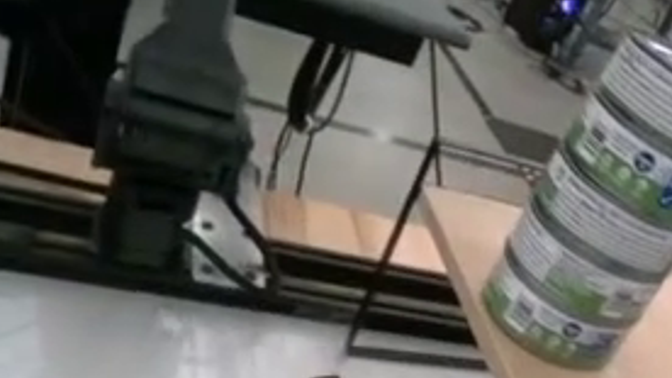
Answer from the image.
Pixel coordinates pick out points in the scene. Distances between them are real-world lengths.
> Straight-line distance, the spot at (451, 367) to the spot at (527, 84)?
361.1 cm.
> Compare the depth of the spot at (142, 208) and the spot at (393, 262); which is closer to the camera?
The spot at (142, 208).
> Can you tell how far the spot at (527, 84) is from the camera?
404.4 cm.
